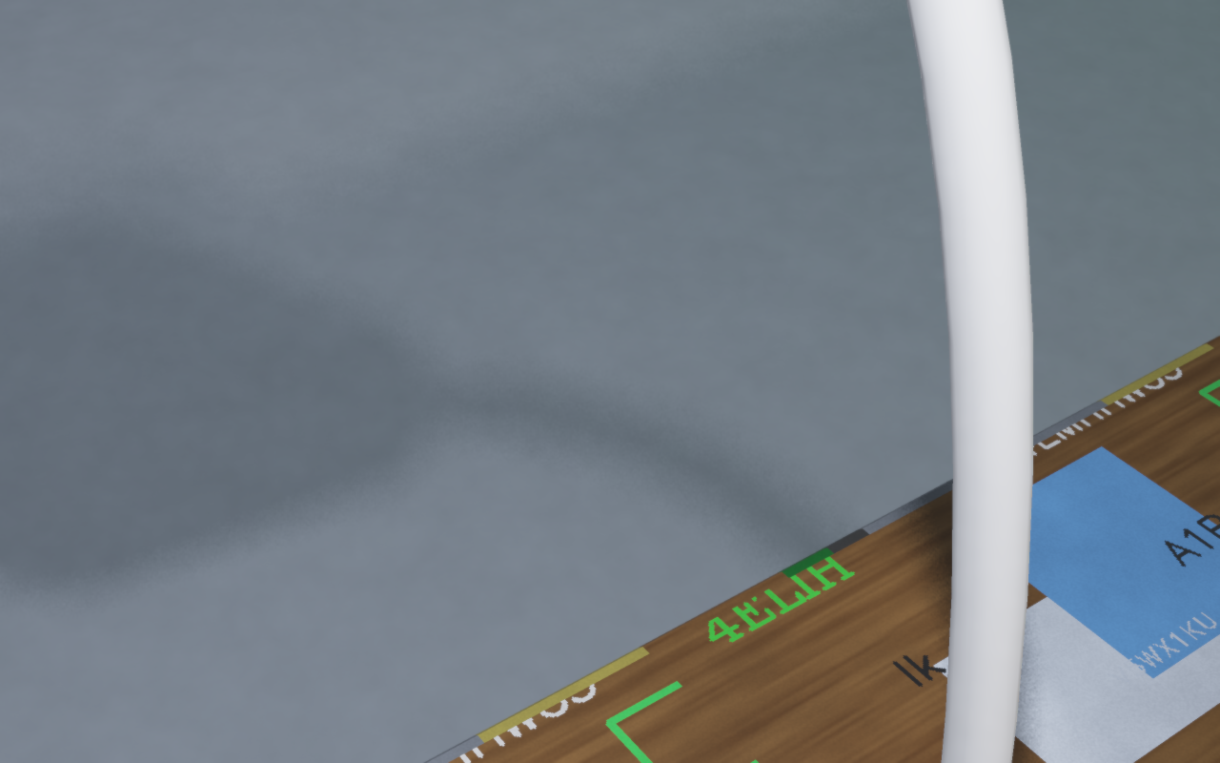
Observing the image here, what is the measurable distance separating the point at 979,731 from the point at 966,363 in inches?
3.03

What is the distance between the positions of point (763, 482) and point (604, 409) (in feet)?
0.56

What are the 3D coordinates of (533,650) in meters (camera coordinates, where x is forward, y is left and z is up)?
(1.319, 0.059, -0.208)

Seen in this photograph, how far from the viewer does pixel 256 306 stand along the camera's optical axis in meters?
1.67

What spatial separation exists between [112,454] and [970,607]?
1.31 meters

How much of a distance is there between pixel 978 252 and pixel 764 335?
4.609ft

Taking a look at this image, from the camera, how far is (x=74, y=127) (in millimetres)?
1946

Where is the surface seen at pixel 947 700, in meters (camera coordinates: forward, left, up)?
(0.303, -0.060, -0.056)

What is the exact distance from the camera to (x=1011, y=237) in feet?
0.80

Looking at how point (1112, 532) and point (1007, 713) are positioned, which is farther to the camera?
point (1112, 532)

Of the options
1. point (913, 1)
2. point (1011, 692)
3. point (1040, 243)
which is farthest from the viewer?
point (1040, 243)

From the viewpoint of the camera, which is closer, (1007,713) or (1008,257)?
(1008,257)

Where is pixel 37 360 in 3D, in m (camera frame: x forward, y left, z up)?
(1.603, 0.537, 0.020)

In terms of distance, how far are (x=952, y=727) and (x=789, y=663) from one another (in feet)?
0.64

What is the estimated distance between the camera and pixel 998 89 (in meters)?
0.23

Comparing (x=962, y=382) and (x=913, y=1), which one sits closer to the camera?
(x=913, y=1)

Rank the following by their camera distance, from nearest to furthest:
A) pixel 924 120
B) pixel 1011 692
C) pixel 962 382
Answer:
pixel 962 382 < pixel 1011 692 < pixel 924 120

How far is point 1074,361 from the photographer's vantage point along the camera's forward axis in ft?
5.31

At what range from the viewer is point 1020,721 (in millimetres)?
479

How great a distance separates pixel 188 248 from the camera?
1754mm

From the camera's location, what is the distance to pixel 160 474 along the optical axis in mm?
1477

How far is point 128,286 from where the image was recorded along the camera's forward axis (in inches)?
66.89

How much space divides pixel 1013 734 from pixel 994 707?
0.48 inches
